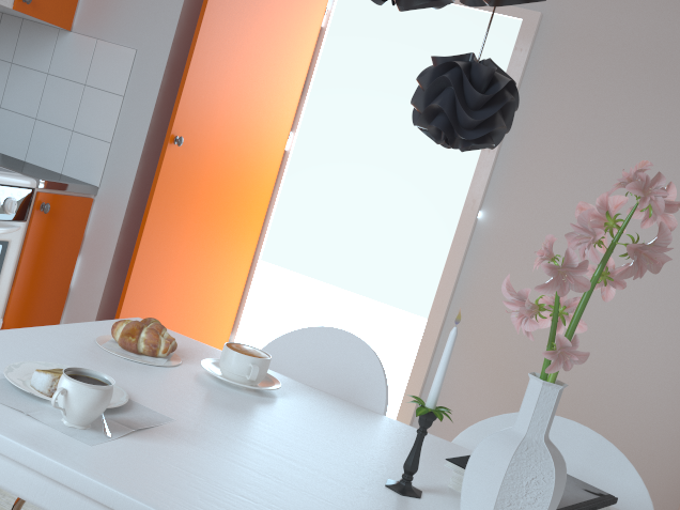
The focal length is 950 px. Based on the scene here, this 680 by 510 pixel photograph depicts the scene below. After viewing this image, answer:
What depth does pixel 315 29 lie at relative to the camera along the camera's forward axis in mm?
4247

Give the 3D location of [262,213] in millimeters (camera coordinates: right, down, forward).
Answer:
(-356, -191, 4333)

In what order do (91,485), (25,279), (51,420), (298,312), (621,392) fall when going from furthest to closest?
(298,312) → (621,392) → (25,279) → (51,420) → (91,485)

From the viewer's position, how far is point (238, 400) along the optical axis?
1673mm

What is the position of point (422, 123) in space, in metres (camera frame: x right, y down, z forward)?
(0.14, -0.22, 1.57)

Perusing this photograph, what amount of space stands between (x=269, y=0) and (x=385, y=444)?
8.50 feet

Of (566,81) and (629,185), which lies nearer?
(629,185)

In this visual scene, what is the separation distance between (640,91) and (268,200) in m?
1.66

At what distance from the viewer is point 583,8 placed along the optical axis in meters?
3.95

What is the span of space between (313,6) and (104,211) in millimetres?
1326

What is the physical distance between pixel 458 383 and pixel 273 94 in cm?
148

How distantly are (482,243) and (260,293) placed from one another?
10894mm

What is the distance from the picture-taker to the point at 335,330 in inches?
84.2

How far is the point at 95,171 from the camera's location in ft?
12.0

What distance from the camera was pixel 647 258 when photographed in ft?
4.36

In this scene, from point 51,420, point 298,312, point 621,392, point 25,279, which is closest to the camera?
point 51,420

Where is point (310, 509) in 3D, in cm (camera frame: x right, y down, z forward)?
(-4, 34, 127)

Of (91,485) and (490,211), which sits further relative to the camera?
(490,211)

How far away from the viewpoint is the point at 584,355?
4.43 feet

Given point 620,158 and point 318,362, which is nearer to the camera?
point 318,362

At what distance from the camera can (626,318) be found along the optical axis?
12.7 feet

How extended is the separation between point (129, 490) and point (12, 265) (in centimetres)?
238

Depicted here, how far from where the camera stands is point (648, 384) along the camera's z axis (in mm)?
3848
